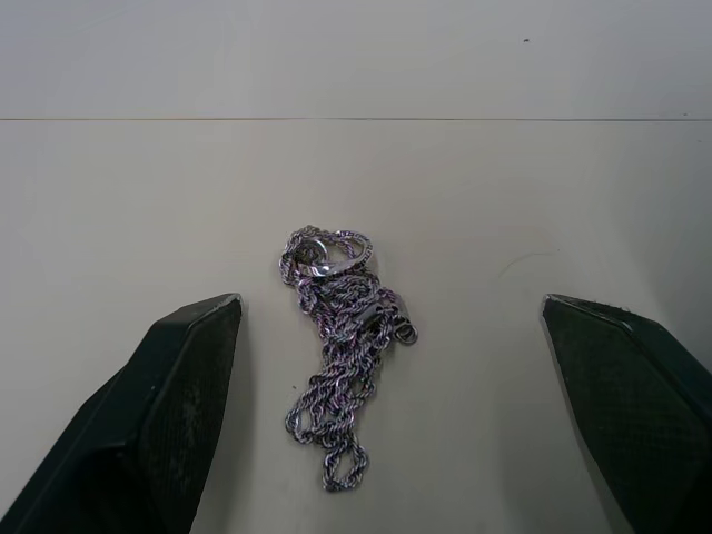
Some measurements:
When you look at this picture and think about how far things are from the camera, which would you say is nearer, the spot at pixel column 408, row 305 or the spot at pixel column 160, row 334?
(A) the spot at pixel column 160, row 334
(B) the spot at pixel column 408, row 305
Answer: A
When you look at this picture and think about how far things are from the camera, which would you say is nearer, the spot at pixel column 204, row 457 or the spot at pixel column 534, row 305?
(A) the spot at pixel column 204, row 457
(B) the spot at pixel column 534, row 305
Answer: A
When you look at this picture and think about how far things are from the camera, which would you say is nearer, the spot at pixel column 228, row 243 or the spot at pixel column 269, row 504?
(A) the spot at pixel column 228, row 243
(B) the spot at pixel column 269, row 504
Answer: B
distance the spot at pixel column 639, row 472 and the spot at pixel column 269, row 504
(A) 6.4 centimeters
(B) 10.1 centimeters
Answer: A
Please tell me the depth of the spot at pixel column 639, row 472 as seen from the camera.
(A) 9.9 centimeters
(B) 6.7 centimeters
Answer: B
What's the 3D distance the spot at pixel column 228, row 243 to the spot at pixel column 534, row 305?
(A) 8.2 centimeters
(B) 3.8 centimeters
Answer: A
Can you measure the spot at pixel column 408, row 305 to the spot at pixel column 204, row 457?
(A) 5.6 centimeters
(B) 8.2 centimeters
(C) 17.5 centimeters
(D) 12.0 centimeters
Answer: A
